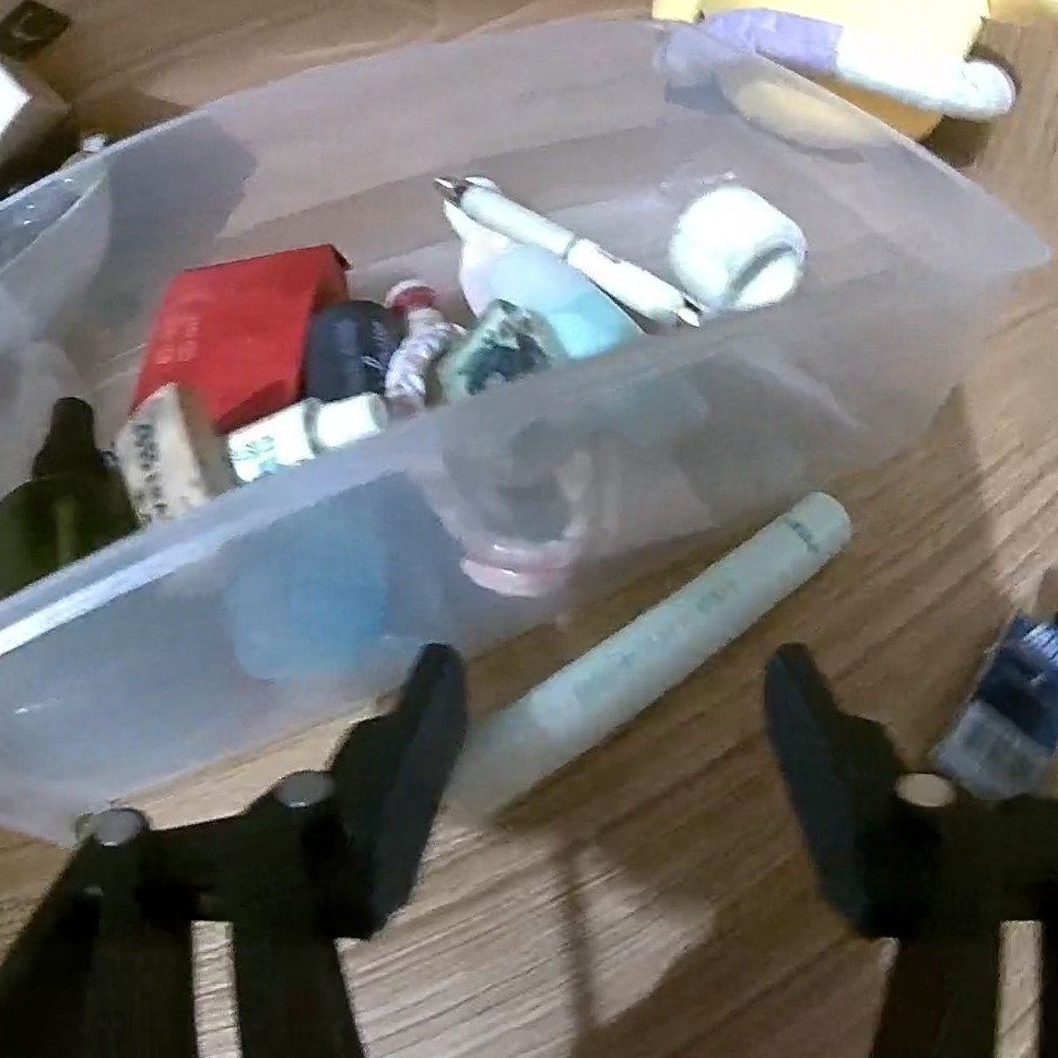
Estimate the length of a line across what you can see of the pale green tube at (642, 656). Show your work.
Real span ≈ 1.5 cm
Edges: (622, 629), (668, 691)
Span in the image = √((668 − 622)² + (691 − 629)²) = 77 px
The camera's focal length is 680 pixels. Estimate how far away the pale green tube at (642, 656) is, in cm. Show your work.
Depth = focal length × real span / span in the image = 680 × 1.5 / 77 = 13.2 cm
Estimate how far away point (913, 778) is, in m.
0.075
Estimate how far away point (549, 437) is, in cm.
9.1
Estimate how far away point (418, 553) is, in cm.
9.8
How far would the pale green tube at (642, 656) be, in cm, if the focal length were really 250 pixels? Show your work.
Depth = focal length × real span / span in the image = 250 × 1.5 / 77 = 4.9 cm
